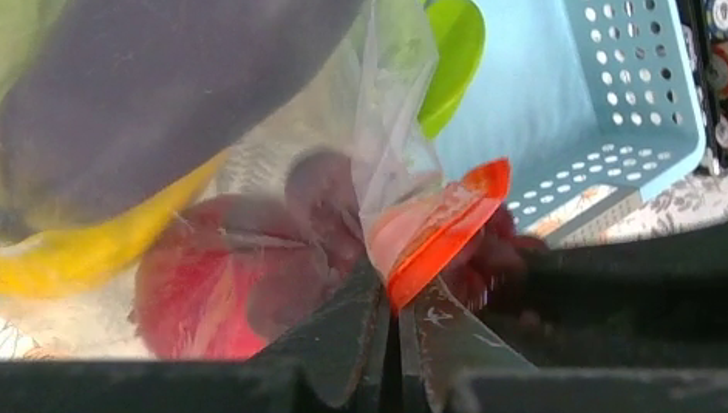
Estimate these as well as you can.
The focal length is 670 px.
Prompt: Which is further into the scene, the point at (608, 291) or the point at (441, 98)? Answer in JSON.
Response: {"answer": "point at (441, 98)"}

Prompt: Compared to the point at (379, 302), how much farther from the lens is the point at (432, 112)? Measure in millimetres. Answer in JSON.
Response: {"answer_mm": 239}

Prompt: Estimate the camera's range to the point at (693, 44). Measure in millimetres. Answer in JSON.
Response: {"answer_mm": 450}

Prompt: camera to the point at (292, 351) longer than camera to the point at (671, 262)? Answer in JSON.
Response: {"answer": false}

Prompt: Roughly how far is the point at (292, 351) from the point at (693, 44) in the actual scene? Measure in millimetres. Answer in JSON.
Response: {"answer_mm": 457}

